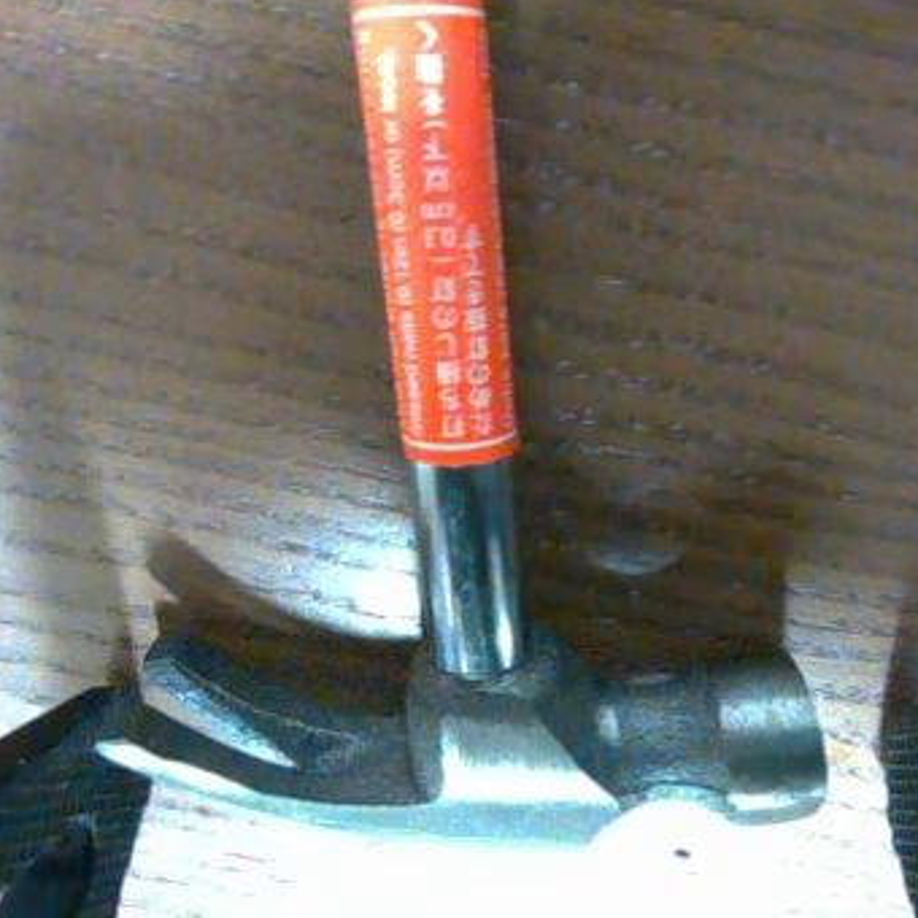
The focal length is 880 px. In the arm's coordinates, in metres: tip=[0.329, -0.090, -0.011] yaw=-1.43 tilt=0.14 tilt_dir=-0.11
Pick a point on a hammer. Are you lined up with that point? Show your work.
Hammer: pixel (527, 746)
Where the gripper would land: (510, 743)
Error right in the image ≈ 0.000 m
Error up in the image ≈ 0.010 m
Image right, in the arm's axes = (cos(yaw), sin(yaw)) = (cos(-1.43), sin(-1.43)) = (0.140, -0.990)
Image up, in the arm's axes = (-sin(yaw), cos(yaw)) = (0.990, 0.140)
Move = error right × image right + error up × image up = 0.000 × (0.140, -0.990) + 0.010 × (0.990, 0.140) = (0.010, 0.001) m
Target = tip + move = (0.329, -0.090) + (0.010, 0.001) = (0.339, -0.089) m
Length of the move = √(0.010² + 0.001²) = 0.010 m
Lined up (within 0.02 m)? 0.010 < 0.02, so yes
